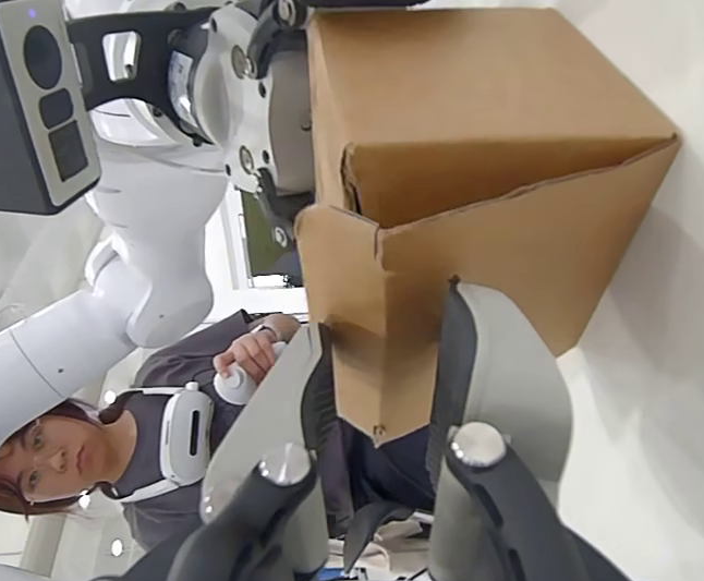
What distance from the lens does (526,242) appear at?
0.370 ft

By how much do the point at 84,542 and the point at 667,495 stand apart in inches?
211.44

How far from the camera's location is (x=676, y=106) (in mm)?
111

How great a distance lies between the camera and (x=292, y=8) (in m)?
0.166

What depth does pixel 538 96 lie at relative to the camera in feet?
0.389

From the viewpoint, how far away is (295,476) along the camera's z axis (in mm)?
82

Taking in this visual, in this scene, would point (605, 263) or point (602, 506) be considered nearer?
point (605, 263)

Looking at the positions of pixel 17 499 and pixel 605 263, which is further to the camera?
pixel 17 499

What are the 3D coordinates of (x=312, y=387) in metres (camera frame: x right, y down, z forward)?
(-0.009, 0.020, 0.108)

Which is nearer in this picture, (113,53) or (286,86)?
(286,86)

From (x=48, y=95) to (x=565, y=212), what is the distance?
0.546 feet

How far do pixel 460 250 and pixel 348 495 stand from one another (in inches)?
33.08

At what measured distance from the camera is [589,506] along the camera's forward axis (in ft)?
0.543

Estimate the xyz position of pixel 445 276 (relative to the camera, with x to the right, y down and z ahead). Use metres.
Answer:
(0.019, -0.003, 0.110)

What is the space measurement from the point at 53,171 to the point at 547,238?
16.2 centimetres

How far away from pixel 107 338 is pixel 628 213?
0.547m

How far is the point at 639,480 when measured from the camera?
0.135 meters

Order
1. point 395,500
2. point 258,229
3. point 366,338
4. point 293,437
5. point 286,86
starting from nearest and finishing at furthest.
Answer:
point 293,437
point 366,338
point 286,86
point 395,500
point 258,229

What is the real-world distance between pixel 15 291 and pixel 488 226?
669.1 centimetres

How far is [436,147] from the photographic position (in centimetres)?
10.7

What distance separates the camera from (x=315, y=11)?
0.521ft

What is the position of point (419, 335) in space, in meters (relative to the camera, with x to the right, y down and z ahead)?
(0.015, 0.010, 0.121)

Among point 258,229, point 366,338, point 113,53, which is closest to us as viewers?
point 366,338
